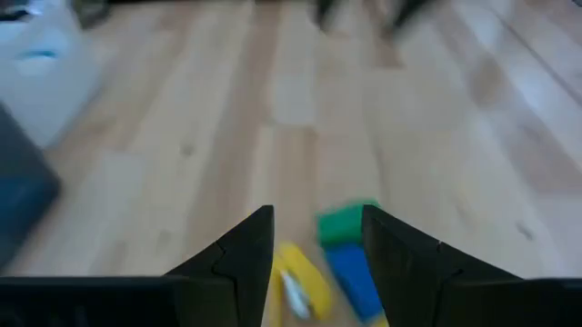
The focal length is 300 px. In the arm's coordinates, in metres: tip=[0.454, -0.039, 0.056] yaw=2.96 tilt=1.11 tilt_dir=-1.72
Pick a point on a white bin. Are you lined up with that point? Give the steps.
White bin: at (49, 71)
Where the gripper would land if it went straight down: (320, 273)
Gap right in the image ~ -0.209 m
Gap up in the image ~ 0.156 m
Image right, in the arm's axes = (cos(yaw), sin(yaw)) = (cos(2.96), sin(2.96)) = (-0.984, 0.181)
Image up, in the arm's axes = (-sin(yaw), cos(yaw)) = (-0.181, -0.984)
Move = gap right * image right + gap up * image up = -0.209 * (-0.984, 0.181) + 0.156 * (-0.181, -0.984) = (0.177, -0.191) m
Target = tip + move = (0.454, -0.039) + (0.177, -0.191) = (0.631, -0.230) m
Distance to move = sqrt(0.177**2 + (-0.191)**2) = 0.260 m
Lined up (within 0.02 m)? 0.260 >= 0.02, so no
